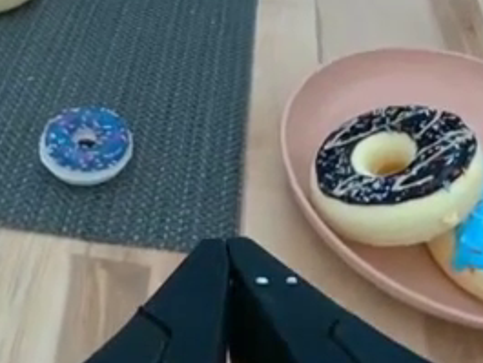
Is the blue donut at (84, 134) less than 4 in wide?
yes

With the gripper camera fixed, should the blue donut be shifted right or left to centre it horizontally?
right

